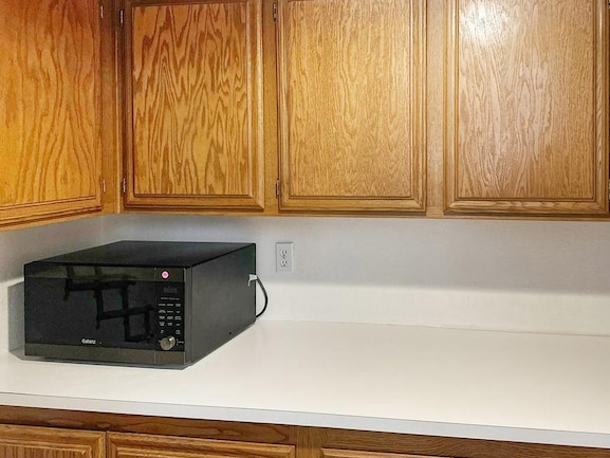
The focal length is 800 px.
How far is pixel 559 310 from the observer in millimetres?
2517

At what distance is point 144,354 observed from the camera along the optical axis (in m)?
2.19

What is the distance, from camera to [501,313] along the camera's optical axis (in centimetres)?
256

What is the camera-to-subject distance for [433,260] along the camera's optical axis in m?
2.59

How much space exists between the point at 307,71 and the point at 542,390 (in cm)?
109

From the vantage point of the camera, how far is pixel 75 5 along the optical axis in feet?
7.40

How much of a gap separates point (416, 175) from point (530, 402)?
0.71 meters

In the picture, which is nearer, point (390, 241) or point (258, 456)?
point (258, 456)

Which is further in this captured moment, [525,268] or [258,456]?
[525,268]

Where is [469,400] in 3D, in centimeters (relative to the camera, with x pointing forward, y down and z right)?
(190, 41, 39)

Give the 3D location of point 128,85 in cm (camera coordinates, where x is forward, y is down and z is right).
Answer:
(242, -44, -54)

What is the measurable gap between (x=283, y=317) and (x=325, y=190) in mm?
589

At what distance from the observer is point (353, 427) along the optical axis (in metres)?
1.82

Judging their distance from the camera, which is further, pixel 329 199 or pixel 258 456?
pixel 329 199

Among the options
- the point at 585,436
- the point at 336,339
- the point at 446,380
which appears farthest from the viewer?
the point at 336,339

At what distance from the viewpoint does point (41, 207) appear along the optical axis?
212 centimetres

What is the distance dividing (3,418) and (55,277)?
404mm

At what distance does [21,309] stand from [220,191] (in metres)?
0.71

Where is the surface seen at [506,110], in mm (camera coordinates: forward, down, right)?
(2179, -326, 556)

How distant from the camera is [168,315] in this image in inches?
85.8

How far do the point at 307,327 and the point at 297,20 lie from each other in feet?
3.23

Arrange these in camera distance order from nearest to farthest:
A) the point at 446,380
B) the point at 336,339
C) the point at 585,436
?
the point at 585,436 → the point at 446,380 → the point at 336,339

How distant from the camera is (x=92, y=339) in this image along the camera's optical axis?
2.22 m
